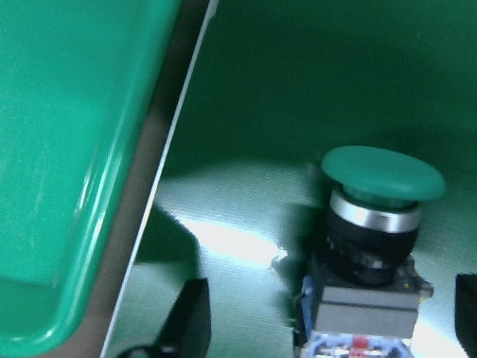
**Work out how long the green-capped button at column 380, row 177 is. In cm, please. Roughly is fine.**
4

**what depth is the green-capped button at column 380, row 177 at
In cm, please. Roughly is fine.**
14

